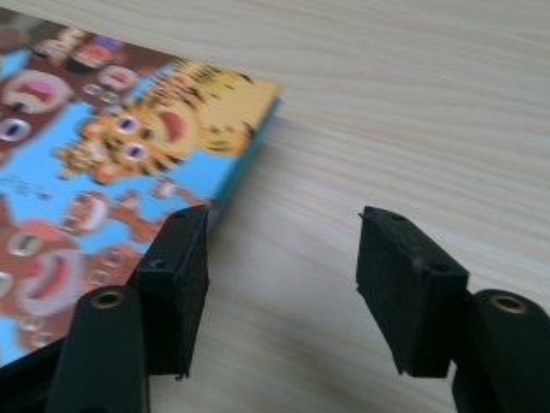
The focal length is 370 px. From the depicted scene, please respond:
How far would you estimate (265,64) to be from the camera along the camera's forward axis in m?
0.210

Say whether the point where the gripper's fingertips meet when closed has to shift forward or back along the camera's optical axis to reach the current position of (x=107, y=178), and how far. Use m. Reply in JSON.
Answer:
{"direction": "forward", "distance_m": 0.018}

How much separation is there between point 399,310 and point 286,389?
0.210 feet

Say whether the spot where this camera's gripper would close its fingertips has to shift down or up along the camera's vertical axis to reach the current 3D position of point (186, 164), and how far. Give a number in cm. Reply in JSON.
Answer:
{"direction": "up", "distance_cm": 2.2}

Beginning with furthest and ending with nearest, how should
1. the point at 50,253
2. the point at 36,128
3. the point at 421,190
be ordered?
the point at 421,190, the point at 36,128, the point at 50,253

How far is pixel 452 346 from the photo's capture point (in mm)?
73

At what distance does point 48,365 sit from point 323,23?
229mm

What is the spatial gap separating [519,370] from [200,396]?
0.100 meters

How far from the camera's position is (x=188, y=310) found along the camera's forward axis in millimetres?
74

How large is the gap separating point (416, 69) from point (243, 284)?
0.492ft

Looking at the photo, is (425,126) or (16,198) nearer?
(16,198)

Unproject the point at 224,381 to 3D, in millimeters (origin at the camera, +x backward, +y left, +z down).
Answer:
(-126, 17, 59)

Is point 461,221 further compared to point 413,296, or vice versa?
point 461,221

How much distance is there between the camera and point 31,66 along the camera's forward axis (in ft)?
0.528

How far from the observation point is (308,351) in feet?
0.432

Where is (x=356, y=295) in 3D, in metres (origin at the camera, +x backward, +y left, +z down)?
(-0.142, -0.030, 0.033)

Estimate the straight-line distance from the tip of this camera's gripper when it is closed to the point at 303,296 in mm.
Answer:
41

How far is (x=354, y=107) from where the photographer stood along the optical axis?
0.631 ft

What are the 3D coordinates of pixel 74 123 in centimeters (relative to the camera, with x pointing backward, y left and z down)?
(-14.4, 8.0, -3.4)

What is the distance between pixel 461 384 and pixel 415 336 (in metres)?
0.011

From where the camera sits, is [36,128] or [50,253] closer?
[50,253]

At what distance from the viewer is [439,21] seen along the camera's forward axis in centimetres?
22.9

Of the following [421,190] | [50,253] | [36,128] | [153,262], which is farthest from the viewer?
[421,190]

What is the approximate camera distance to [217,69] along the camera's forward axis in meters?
0.161

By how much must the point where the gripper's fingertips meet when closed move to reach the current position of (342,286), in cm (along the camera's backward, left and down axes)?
(-3.1, -2.5, 2.4)

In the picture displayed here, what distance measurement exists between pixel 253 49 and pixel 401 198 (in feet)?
0.402

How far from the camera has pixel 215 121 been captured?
14.6cm
